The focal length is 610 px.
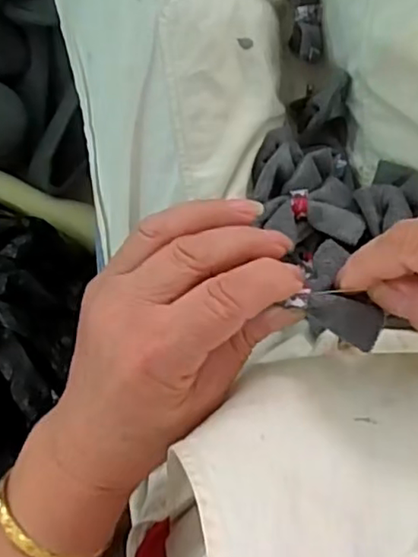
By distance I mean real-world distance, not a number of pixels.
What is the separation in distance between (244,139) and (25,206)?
0.440 m

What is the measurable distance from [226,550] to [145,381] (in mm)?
70

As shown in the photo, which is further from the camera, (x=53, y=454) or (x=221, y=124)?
(x=221, y=124)

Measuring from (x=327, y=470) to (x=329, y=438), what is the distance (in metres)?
0.018

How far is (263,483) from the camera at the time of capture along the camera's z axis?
0.733ft

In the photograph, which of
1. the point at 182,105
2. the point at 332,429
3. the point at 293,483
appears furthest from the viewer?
the point at 182,105

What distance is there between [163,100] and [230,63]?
0.052 metres

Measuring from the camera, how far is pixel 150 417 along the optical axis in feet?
0.832

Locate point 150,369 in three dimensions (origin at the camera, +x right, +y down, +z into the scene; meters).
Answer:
(-0.023, 0.035, 0.241)

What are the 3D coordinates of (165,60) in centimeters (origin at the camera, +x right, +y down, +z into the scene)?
(-2.6, -13.3, 35.8)

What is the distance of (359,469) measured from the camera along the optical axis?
248mm

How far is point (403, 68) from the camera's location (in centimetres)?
35.4

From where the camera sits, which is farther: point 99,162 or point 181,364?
point 99,162

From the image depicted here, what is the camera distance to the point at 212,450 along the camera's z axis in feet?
0.768

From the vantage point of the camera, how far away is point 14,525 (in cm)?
28.7

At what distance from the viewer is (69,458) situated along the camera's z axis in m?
0.277

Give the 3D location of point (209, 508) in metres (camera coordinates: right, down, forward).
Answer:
(0.000, 0.074, 0.208)

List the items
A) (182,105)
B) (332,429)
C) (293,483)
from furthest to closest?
(182,105), (332,429), (293,483)

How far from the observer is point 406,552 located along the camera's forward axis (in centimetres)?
22.0

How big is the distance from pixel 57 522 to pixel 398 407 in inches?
6.19

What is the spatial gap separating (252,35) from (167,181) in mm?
110

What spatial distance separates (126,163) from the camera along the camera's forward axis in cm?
37.5

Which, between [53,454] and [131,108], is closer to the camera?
[53,454]
